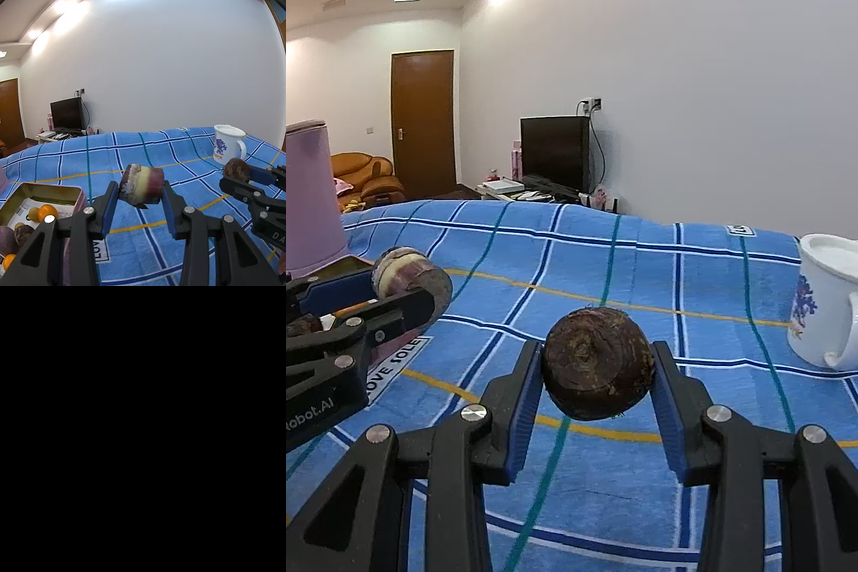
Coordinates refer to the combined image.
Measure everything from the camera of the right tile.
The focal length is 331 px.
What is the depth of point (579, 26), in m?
1.68
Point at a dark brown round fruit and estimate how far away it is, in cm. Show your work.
Location: (598, 370)
Edges: (586, 307), (607, 417)
Span in the image = √((607 - 586)² + (417 - 307)²) = 112 px
True span ≈ 3.8 cm
Distance = focal length · true span / span in the image = 331 · 3.8 / 112 = 11.2 cm
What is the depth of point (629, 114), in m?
1.58
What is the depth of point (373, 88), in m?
3.02
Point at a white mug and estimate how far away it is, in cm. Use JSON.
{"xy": [838, 302], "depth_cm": 20.4}
